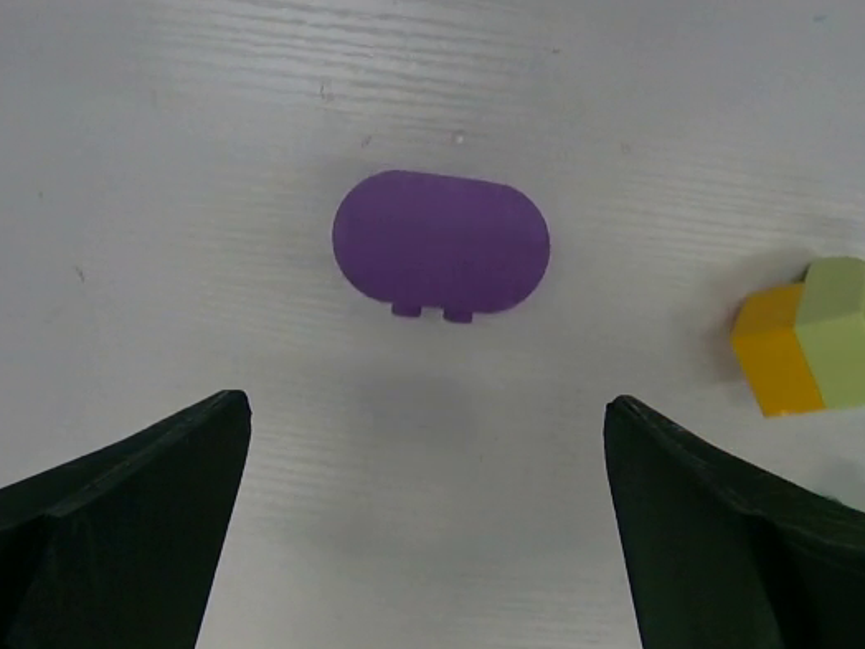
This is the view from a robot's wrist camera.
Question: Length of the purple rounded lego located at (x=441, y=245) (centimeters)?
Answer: about 6.1 cm

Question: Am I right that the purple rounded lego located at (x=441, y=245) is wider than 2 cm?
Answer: yes

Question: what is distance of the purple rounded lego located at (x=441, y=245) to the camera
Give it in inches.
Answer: about 7.2 in

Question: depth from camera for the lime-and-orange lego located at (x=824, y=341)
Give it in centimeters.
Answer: about 18.6 cm

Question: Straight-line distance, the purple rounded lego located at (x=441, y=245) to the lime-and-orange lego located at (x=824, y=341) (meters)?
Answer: about 0.115 m

